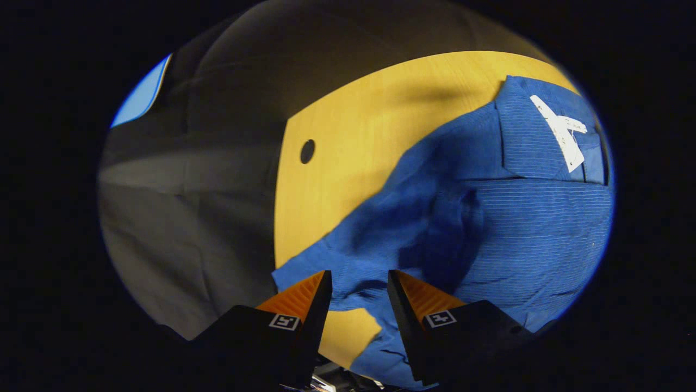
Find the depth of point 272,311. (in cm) 8.1
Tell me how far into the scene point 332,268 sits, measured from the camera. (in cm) 28.5
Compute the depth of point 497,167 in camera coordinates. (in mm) 118
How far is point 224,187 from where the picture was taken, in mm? 541
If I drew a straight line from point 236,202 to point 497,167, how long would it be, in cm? 75.8
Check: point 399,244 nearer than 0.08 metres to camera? no
